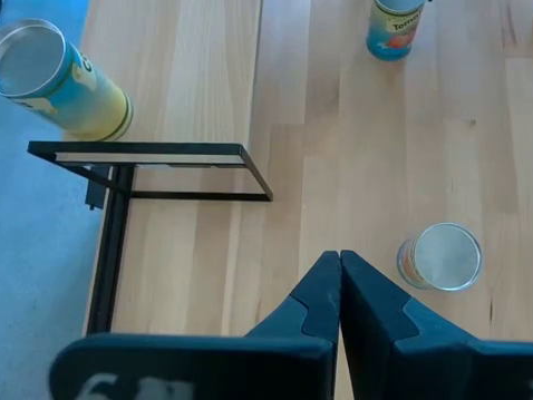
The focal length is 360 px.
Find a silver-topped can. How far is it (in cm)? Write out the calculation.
Position in the image: (36, 70)
Edge pixels: (40, 115), (76, 49)
Size in pixels = √((76 − 40)² + (115 − 49)²) = 75 px
Actual size ≈ 6.1 cm
Distance from the camera = focal length × actual size / size in pixels = 360 × 6.1 / 75 = 29.3 cm
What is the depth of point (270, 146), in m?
0.507
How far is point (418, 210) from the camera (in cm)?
47.3
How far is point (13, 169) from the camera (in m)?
1.491
